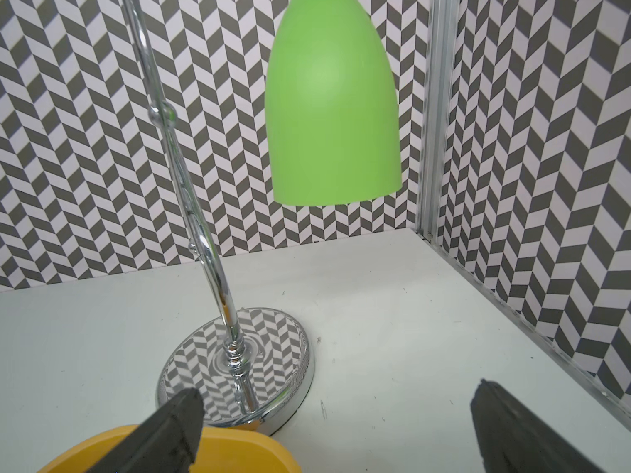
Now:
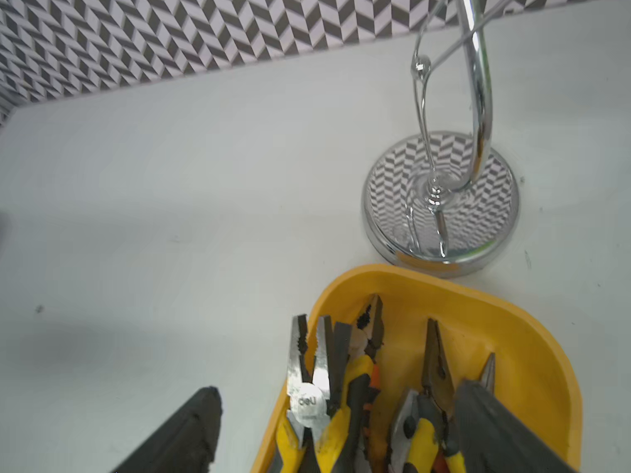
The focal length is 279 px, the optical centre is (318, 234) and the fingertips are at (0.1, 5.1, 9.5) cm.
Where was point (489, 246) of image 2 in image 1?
[284, 395]
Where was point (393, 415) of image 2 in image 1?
out of view
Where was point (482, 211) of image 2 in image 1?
[278, 365]
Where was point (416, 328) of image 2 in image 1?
out of view
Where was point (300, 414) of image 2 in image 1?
out of view
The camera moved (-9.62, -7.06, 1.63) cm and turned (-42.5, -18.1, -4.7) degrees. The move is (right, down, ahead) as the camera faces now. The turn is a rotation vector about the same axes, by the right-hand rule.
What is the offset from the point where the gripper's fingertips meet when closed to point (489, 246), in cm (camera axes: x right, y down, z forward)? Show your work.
Same point in image 1: (284, 395)
Lens distortion: small
Corrected for the turn = (284, 395) rotated by (42.5, 18.1, 4.7) degrees = (372, 172)
Disparity in x = 372 - 489 = -117 px
Pixels from centre = 372 - 318 = 54 px
Depth = (focal length * move right - pixels from centre * move ahead) / disparity = (279 * (-9.62) - 54 * 1.63) / (-117) = (-2683.98 - 88.02) / (-117) = -2772 / (-117) = 23.7 cm
Right of the camera: about 14.5 cm
Down from the camera: about 0.8 cm
From the fingertips = (right, down, depth) - fingertips = (14.5, 0.8, 23.7) - (0.1, 5.1, 9.5) = (14.4, -4.3, 14.2) cm
Is that point where the fingertips would close? no
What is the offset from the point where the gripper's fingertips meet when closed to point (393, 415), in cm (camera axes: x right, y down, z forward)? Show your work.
Same point in image 1: out of view, so can't triangulate
Depth by eye: about 20.0 cm
Right of the camera: about 5.3 cm
Down from the camera: about 12.1 cm
From the fingertips = (right, down, depth) - fingertips = (5.3, 12.1, 20.0) - (0.1, 5.1, 9.5) = (5.2, 7.0, 10.5) cm
Is that point where the fingertips would close? no
